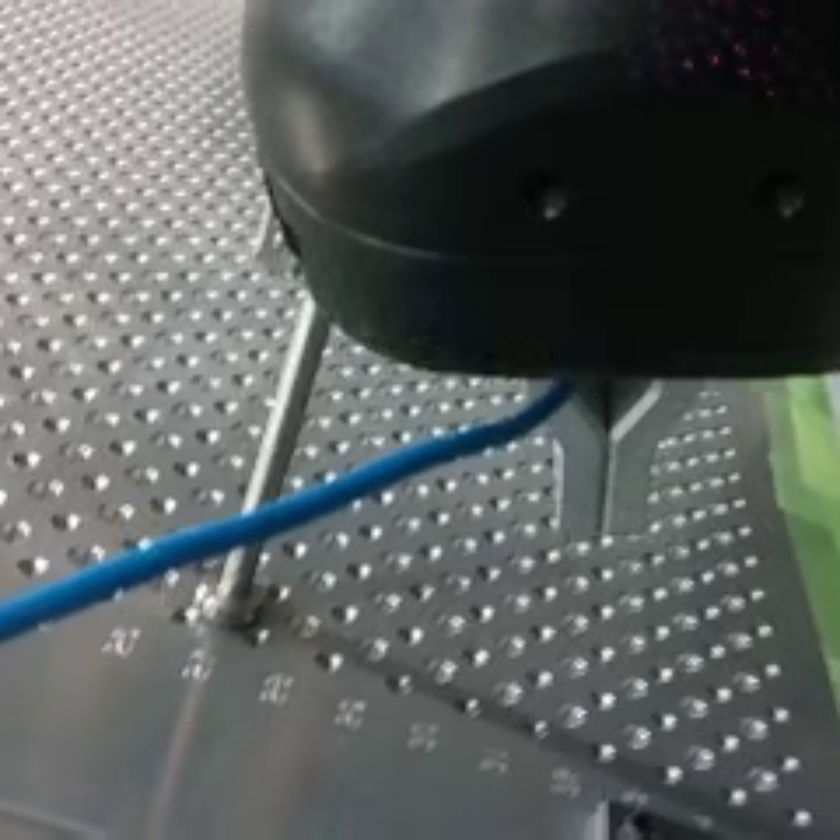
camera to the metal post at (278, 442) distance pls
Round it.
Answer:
Roughly 10 inches.
